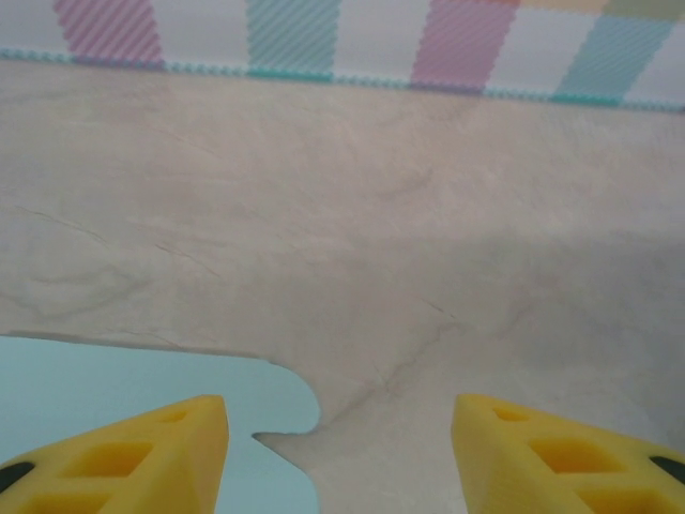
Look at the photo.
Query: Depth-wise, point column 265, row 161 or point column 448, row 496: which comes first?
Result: point column 448, row 496
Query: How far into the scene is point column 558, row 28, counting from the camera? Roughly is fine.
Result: 43 cm
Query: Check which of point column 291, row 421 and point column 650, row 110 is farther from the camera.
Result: point column 650, row 110
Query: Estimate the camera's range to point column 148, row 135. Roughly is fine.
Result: 35 cm
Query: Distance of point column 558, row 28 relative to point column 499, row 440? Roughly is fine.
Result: 49 cm
